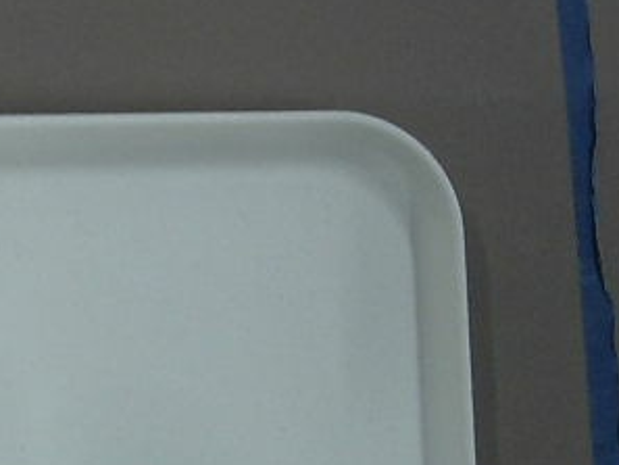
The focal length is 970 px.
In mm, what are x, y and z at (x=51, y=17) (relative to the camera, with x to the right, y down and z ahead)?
(-72, -60, 268)

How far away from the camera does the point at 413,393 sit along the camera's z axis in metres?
0.28

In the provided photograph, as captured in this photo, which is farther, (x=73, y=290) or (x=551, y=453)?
(x=551, y=453)

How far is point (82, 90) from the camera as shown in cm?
26.8

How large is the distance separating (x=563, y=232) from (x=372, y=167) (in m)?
0.06

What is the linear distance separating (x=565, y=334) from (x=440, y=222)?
0.167 ft

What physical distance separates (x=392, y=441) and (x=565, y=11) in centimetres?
13.9

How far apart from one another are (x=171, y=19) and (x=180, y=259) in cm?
6.9

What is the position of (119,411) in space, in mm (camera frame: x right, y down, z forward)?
(-52, 49, 260)

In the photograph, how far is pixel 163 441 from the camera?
0.26 meters

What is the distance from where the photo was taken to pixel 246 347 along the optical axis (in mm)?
270

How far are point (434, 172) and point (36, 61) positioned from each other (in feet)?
0.38

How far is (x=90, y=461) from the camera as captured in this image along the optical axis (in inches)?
10.12

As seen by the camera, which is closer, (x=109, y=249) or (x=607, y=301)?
(x=109, y=249)

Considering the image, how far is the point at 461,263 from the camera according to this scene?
0.28m

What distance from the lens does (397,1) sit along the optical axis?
292mm

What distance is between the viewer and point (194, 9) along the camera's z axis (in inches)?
10.93

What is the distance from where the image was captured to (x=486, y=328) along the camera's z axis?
0.29 metres

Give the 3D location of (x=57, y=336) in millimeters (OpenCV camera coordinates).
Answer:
(-69, 28, 258)

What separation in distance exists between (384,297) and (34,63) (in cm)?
11.9

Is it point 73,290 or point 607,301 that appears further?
point 607,301
